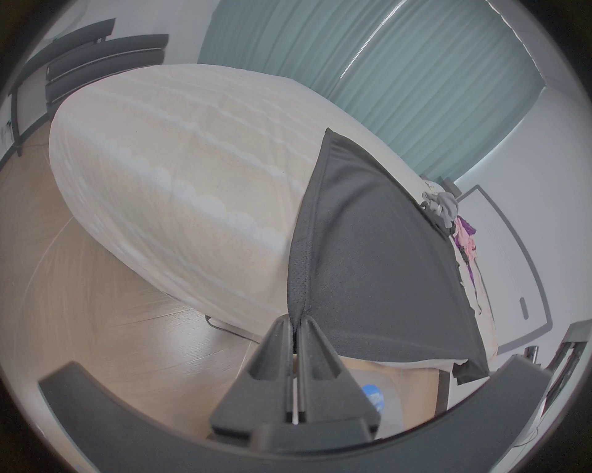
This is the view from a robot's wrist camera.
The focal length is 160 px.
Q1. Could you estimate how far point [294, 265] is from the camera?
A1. The depth is 11 cm.

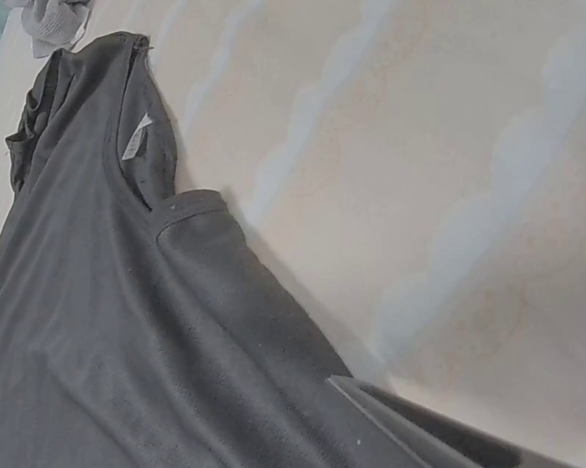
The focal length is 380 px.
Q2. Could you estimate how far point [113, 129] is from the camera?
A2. The depth is 25 cm.

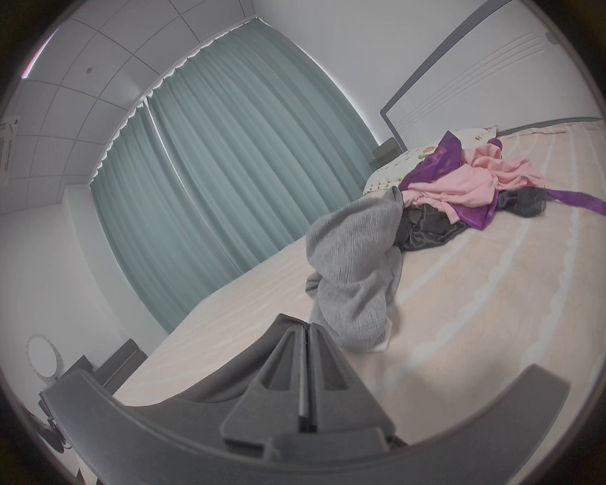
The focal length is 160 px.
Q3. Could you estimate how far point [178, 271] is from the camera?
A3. The depth is 151 cm.

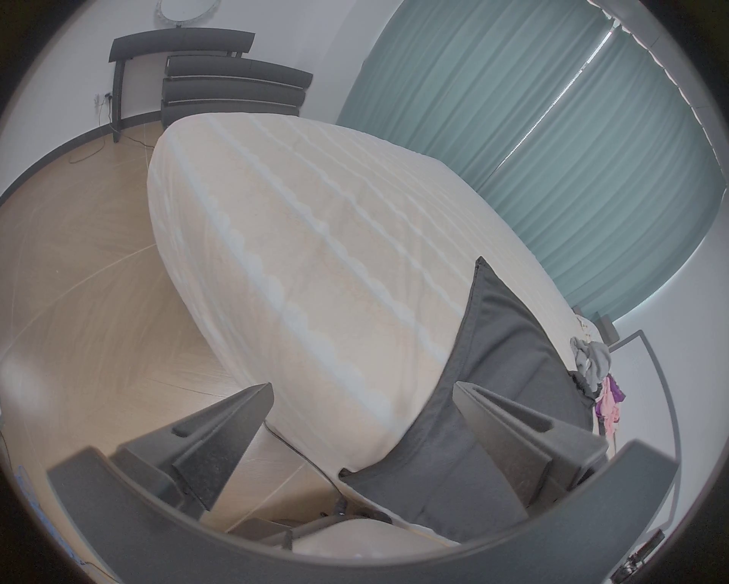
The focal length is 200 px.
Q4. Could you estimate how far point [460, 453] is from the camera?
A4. The depth is 12 cm.

